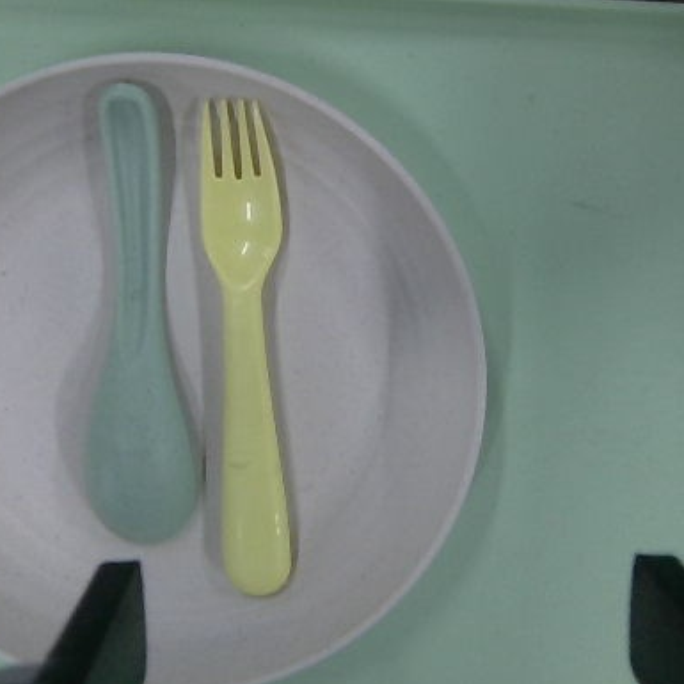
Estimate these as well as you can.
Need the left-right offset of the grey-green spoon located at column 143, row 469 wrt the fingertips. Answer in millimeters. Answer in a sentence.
To be in line with the grey-green spoon located at column 143, row 469, the fingertips should slide 72 millimeters left.
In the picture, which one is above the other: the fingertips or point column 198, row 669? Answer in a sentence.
The fingertips appear above point column 198, row 669 in the picture.
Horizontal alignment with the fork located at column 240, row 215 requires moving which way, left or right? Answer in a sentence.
Horizontally, the fork located at column 240, row 215 is offset from the gripper to the left.
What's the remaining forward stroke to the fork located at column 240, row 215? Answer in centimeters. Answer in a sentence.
Counting only the direction the gripper points, the fork located at column 240, row 215 is ahead of the jaw tips by 10.2 centimeters.
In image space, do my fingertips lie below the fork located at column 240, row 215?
Yes.
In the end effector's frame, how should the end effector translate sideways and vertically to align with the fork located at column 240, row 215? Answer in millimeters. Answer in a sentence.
The alignment correction needed for the fork located at column 240, row 215 in gripper coordinates is 38 millimeters left and 70 millimeters up.
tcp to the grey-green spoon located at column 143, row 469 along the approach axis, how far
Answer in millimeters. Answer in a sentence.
The approach depth from the fingertips to the grey-green spoon located at column 143, row 469 is about 113 millimeters.
